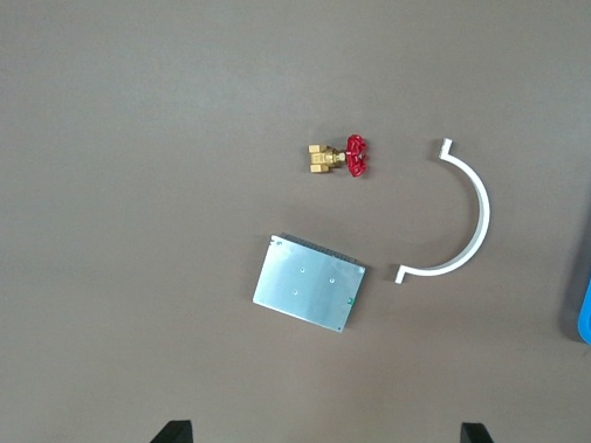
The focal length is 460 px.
Should a rope on the white curved clip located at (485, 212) be pulled rightwards to centre it in the frame?
[A] yes
[B] no

[B] no

Want the white curved clip farther from the image centre? Push it from which side, right or left?
[A] left
[B] right

[A] left

